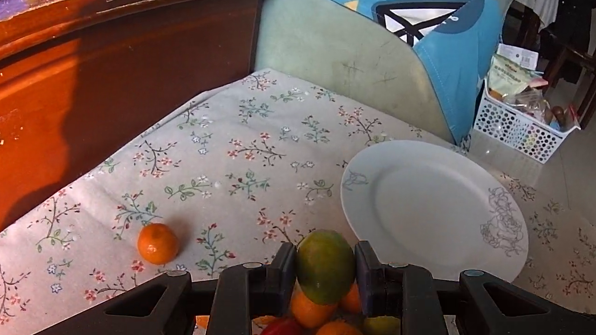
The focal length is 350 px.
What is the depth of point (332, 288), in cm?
12.8
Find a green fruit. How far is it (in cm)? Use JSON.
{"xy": [326, 264], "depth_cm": 12.9}
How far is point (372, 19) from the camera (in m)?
0.406
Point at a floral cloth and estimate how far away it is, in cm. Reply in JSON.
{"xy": [244, 169], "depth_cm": 33.8}
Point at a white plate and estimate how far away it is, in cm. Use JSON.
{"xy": [422, 203], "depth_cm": 34.3}
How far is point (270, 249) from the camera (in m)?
0.272
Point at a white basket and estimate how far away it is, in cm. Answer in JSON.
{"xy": [497, 119], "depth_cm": 119.7}
